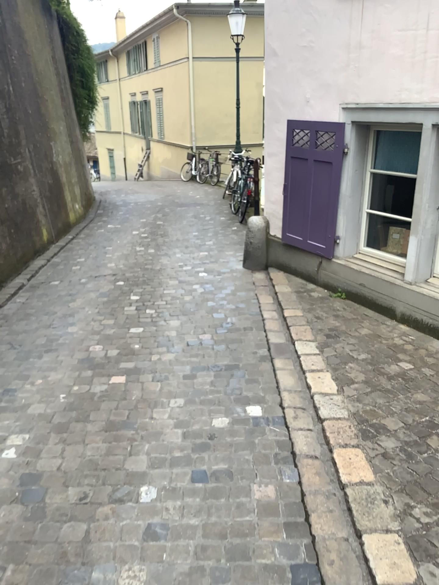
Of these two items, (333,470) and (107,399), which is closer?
(333,470)

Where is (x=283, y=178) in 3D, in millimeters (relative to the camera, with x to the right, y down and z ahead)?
(618, -1025, 4664)

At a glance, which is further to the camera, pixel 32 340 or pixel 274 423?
pixel 32 340

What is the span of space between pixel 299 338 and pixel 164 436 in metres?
1.40

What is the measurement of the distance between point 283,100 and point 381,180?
1275mm

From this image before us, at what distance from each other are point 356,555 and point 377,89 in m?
3.07

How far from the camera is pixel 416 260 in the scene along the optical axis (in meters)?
3.76

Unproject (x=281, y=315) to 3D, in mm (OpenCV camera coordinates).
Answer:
(504, 236, 3949)

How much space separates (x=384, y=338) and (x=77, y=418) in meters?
2.15

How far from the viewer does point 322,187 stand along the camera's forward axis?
4.27 meters

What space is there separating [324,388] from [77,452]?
1.38 meters

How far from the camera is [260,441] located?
2.42 metres

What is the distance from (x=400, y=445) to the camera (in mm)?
2316

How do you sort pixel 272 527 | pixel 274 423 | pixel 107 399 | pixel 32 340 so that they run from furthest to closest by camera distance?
pixel 32 340
pixel 107 399
pixel 274 423
pixel 272 527

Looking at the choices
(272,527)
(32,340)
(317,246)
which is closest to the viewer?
(272,527)

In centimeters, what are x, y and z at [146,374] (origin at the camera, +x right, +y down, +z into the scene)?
(-46, 56, 310)

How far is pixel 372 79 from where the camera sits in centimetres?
359

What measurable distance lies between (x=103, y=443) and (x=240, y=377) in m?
0.97

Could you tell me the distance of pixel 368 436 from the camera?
238cm

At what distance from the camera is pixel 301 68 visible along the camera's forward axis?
4281mm

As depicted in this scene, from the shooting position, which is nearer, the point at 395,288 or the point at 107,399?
the point at 107,399

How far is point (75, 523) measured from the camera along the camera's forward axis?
1.92 m

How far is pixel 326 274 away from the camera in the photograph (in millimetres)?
4434
